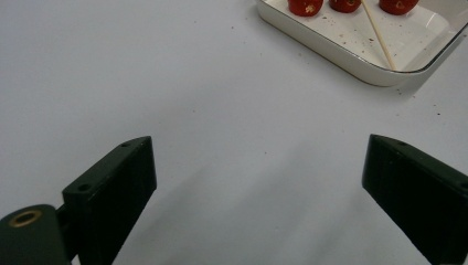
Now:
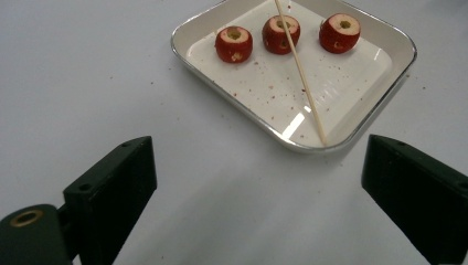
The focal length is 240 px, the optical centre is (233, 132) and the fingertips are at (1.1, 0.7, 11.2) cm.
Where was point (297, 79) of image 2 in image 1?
[364, 31]
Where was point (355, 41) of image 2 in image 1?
[417, 1]
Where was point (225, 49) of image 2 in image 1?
[300, 1]
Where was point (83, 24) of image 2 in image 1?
out of view
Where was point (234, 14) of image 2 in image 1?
out of view
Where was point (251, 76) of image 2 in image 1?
[321, 27]
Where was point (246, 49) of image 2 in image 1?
[319, 1]
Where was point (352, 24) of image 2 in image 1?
out of view
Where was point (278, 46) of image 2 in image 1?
[346, 3]
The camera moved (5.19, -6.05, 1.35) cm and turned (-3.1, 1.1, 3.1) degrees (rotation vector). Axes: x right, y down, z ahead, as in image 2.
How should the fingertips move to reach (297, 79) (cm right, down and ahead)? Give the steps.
Same point in image 1: (364, 31)
Lens distortion: small
Without the rotation = (364, 31) rotated by (3.1, -1.1, -3.1) degrees = (355, 9)
Disparity in y = 9 - 79 = -70 px
Pixels from centre = 9 - 132 = -123 px
Depth = (focal length × move down - pixels from centre × move ahead) / disparity = (240 × (-6.05) - (-123) × 1.35) / (-70) = (-1452 - (-166.05)) / (-70) = -1285.95 / (-70) = 18.4 cm
Right of the camera = (x - centre x) × depth / focal length = (297 - 233) × 18.4 / 240 = 4.9 cm
Down from the camera = (y - centre y) × depth / focal length = (79 - 132) × 18.4 / 240 = -4.1 cm
Offset = (right, down, depth) - fingertips = (4.9, -4.1, 18.4) - (1.1, 0.7, 11.2) = (3.8, -4.8, 7.2) cm
Is that point where the fingertips would close? no
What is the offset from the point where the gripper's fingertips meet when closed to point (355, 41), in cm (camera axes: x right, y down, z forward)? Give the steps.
Same point in image 1: (417, 1)
Lens distortion: small
Without the rotation = (417, 1) rotated by (3.1, -1.1, -3.1) degrees = (408, -24)
Disparity in y = -24 - 41 = -65 px
Pixels from centre = -24 - 132 = -156 px
Depth = (focal length × move down - pixels from centre × move ahead) / disparity = (240 × (-6.05) - (-156) × 1.35) / (-65) = (-1452 - (-210.6)) / (-65) = -1241.4 / (-65) = 19.1 cm
Right of the camera ≈ 9.9 cm
Down from the camera ≈ -7.3 cm
Offset = (right, down, depth) - fingertips = (9.9, -7.3, 19.1) - (1.1, 0.7, 11.2) = (8.8, -8.0, 7.9) cm
Is that point where the fingertips would close? no
